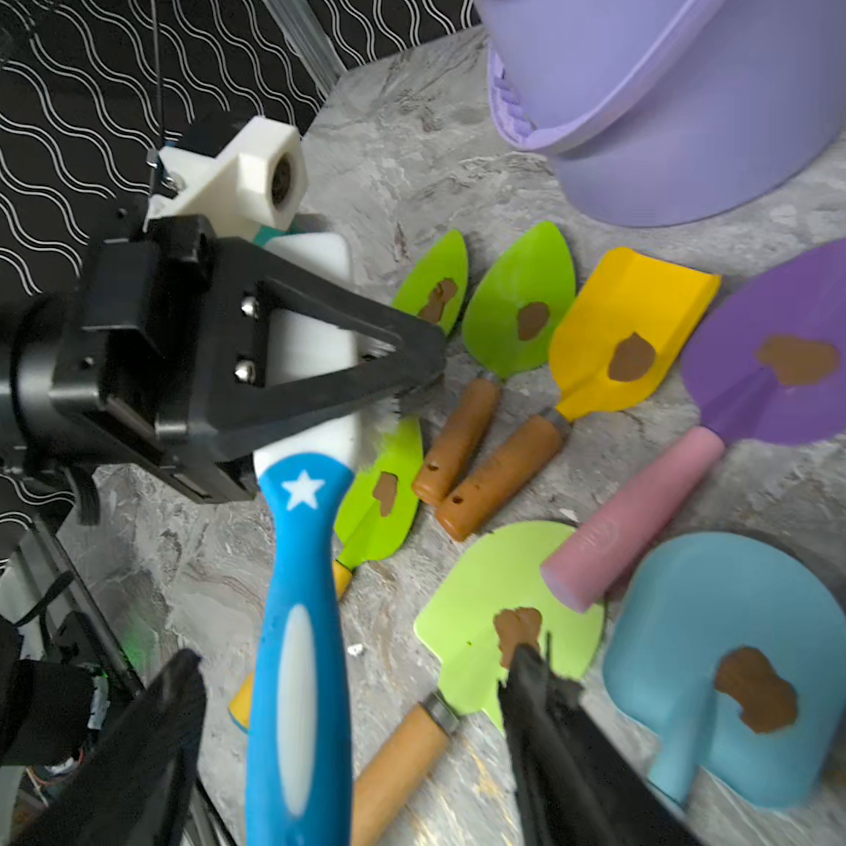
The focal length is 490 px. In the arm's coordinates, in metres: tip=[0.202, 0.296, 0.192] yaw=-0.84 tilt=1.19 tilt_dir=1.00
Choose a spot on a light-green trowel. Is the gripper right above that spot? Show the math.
Light-green trowel: pixel (472, 609)
Where the gripper would land: (583, 746)
Gap right in the image ~ -0.039 m
Gap up in the image ~ 0.057 m
Image right, in the arm's axes = (cos(yaw), sin(yaw)) = (cos(-0.84), sin(-0.84)) = (0.667, -0.745)
Image up, in the arm's axes = (-sin(yaw), cos(yaw)) = (0.745, 0.667)
Move = gap right * image right + gap up * image up = -0.039 * (0.667, -0.745) + 0.057 * (0.745, 0.667) = (0.016, 0.067) m
New position = tip + move = (0.202, 0.296) + (0.016, 0.067) = (0.218, 0.363) m
Length of the move = sqrt(0.016**2 + 0.067**2) = 0.069 m
Lined up (within 0.02 m)? 0.069 >= 0.02, so no
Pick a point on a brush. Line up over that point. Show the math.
Brush: pixel (305, 616)
Where the gripper would land: (583, 746)
Gap right in the image ~ -0.017 m
Gap up in the image ~ 0.014 m
Image right, in the arm's axes = (cos(yaw), sin(yaw)) = (cos(-0.84), sin(-0.84)) = (0.667, -0.745)
Image up, in the arm's axes = (-sin(yaw), cos(yaw)) = (0.745, 0.667)
Move = gap right * image right + gap up * image up = -0.017 * (0.667, -0.745) + 0.014 * (0.745, 0.667) = (-0.001, 0.022) m
New position = tip + move = (0.202, 0.296) + (-0.001, 0.022) = (0.201, 0.318) m
Length of the move = sqrt((-0.001)**2 + 0.022**2) = 0.022 m
Lined up before moving (within 0.02 m)? 0.022 >= 0.02, so no
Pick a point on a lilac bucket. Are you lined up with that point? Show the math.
Lilac bucket: pixel (699, 124)
Where the gripper would land: (583, 746)
Gap right in the image ~ 0.133 m
Gap up in the image ~ 0.227 m
Image right, in the arm's axes = (cos(yaw), sin(yaw)) = (cos(-0.84), sin(-0.84)) = (0.667, -0.745)
Image up, in the arm's axes = (-sin(yaw), cos(yaw)) = (0.745, 0.667)
Move = gap right * image right + gap up * image up = 0.133 * (0.667, -0.745) + 0.227 * (0.745, 0.667) = (0.258, 0.052) m
New position = tip + move = (0.202, 0.296) + (0.258, 0.052) = (0.460, 0.348) m
Length of the move = sqrt(0.258**2 + 0.052**2) = 0.263 m
Lined up (within 0.02 m)? 0.263 >= 0.02, so no
